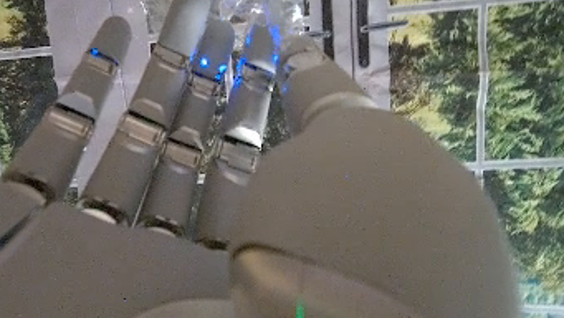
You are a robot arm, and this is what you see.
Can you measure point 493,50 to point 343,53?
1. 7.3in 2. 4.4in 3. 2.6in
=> 1
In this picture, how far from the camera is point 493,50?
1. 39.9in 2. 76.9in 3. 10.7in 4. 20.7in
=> 4
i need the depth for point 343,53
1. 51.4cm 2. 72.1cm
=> 1
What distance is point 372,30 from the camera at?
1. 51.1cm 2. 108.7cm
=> 1
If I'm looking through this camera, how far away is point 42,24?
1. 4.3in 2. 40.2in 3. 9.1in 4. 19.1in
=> 4
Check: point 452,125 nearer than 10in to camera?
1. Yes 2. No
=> 2
